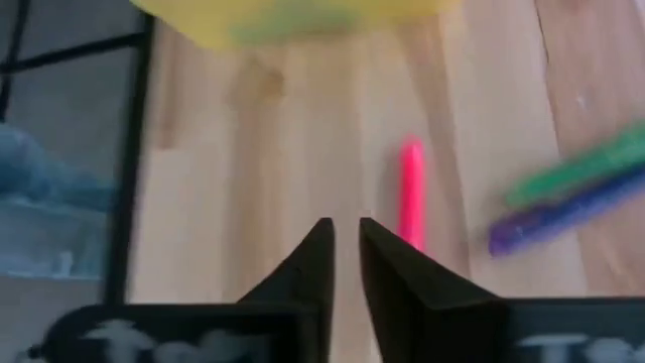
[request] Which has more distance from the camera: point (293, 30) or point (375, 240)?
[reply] point (293, 30)
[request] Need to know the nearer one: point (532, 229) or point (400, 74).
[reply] point (532, 229)
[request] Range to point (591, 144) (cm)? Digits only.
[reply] 14.6
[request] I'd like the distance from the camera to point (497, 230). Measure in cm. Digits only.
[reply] 14.8
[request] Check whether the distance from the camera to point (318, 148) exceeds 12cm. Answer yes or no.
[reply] yes
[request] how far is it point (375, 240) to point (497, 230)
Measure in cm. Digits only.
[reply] 8.8
